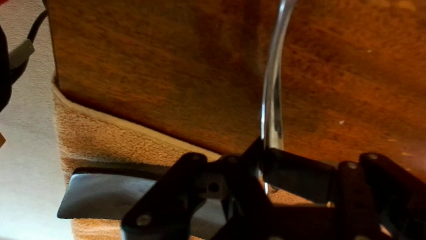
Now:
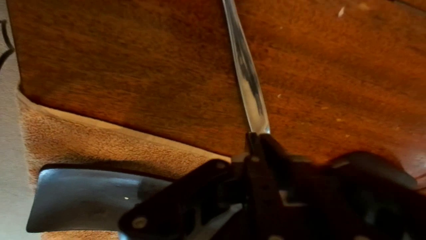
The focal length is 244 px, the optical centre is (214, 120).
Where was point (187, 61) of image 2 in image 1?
[242, 76]
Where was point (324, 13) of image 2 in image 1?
out of view
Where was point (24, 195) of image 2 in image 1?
[53, 144]
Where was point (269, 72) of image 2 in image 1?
[338, 97]
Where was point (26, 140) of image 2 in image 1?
[60, 133]
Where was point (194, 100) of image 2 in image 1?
[241, 116]
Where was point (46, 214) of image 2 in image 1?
[75, 205]
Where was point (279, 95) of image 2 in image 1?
[341, 122]
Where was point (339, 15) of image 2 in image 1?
out of view
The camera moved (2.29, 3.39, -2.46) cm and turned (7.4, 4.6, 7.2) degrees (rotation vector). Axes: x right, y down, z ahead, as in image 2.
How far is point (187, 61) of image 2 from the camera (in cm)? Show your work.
In image 1: (242, 76)
Lens distortion: small
With the camera's turn undone = (242, 76) rotated by (-7.4, -4.6, -7.2) degrees = (218, 106)
Disparity in y = 106 − 61 = 45 px
Pixels from centre = 106 − 120 = -14 px
Depth = (focal length × move down − pixels from centre × move ahead) / disparity = (244 × 3.39 − (-14) × (-2.46)) / 45 = (827.16 − 34.44) / 45 = 792.72 / 45 = 17.6 cm
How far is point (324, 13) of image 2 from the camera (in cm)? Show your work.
In image 1: out of view, so can't triangulate
Estimated depth ≈ 16.4 cm
